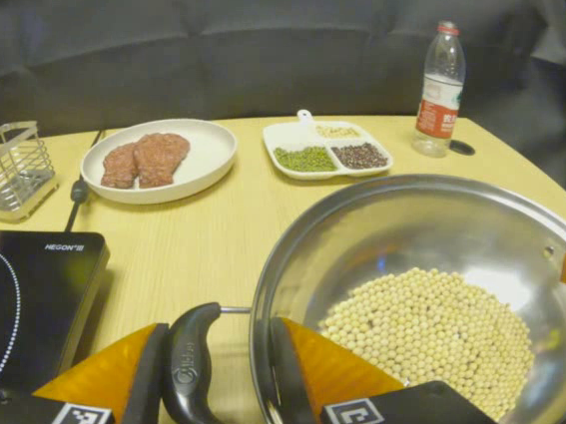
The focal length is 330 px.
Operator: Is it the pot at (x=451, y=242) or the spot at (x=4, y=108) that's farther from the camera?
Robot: spot at (x=4, y=108)
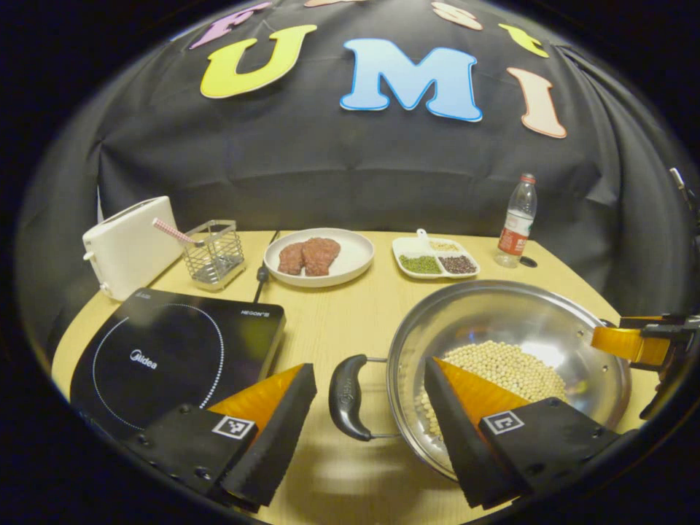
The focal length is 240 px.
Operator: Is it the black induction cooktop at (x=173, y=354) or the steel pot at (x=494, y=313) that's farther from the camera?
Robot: steel pot
